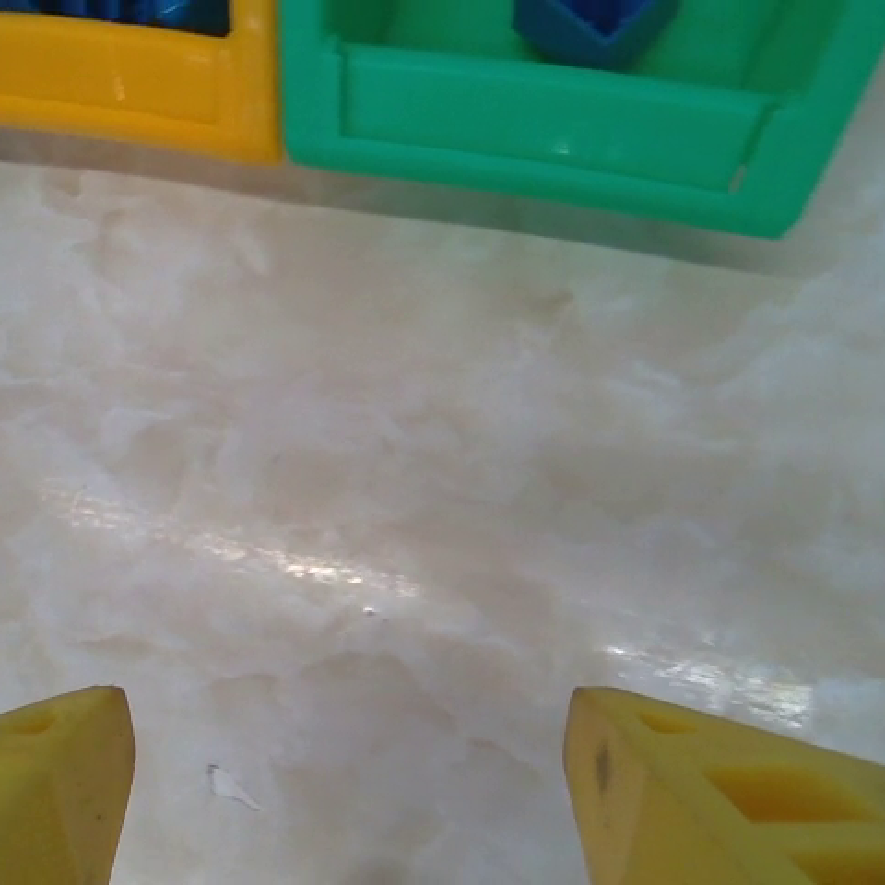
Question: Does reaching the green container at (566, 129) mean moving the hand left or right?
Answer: right

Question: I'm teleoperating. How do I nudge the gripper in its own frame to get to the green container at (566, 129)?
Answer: right: 0.049m / up: 0.067m / forward: 0.106m

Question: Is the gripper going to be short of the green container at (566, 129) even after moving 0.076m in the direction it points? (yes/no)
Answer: yes

